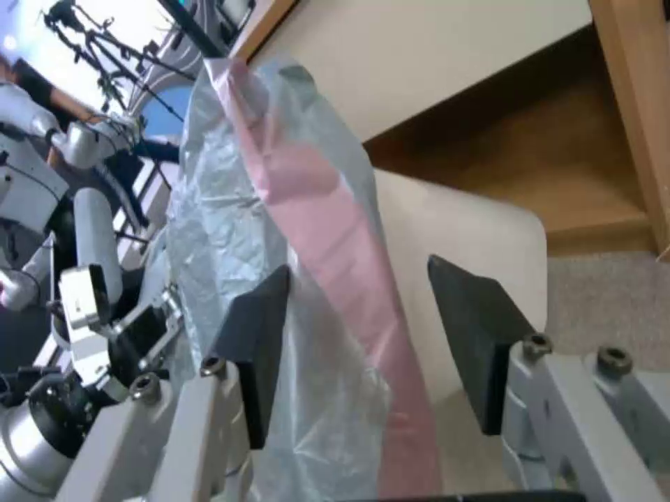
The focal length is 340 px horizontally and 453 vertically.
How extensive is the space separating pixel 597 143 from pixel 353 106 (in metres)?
0.34

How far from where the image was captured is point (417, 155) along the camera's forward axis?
0.73m

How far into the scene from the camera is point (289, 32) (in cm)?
38.5

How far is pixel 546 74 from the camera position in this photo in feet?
1.87

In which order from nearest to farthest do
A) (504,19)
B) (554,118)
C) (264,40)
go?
1. (504,19)
2. (264,40)
3. (554,118)

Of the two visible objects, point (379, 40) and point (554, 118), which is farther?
point (554, 118)

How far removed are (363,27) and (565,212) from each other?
0.33 meters

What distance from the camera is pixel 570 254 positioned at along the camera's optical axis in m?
0.48

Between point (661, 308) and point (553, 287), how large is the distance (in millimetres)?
115

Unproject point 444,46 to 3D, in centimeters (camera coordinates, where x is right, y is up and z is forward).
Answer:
(11.1, 15.8, 34.2)

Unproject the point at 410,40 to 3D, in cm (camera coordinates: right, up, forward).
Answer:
(7.8, 16.5, 34.9)

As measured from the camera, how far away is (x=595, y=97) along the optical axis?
490 mm

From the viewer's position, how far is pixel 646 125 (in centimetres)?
36.0

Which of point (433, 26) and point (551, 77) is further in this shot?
point (551, 77)

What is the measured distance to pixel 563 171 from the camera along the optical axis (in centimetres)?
48.0

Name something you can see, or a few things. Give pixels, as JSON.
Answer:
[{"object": "trash can", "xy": [463, 230]}]

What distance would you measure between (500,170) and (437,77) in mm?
251

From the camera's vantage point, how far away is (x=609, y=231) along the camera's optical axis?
42.3cm
